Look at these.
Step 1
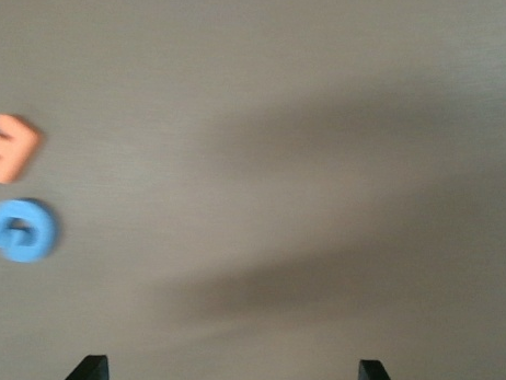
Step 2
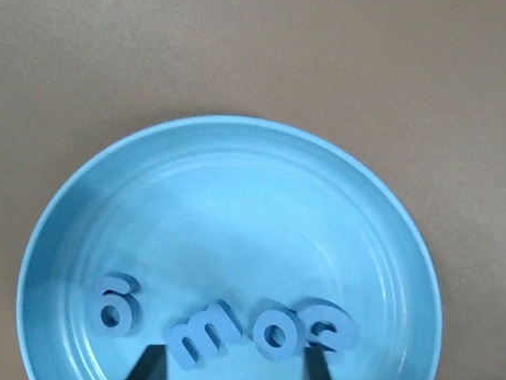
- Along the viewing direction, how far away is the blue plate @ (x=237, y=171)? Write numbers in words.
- One hundred ninety-seven millimetres
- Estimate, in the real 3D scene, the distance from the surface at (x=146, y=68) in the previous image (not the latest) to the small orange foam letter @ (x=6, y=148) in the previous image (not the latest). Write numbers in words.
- Seventy-nine millimetres
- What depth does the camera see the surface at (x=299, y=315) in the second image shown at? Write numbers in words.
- Two hundred four millimetres
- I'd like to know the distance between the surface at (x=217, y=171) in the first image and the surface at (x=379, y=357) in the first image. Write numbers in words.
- One hundred twenty-eight millimetres
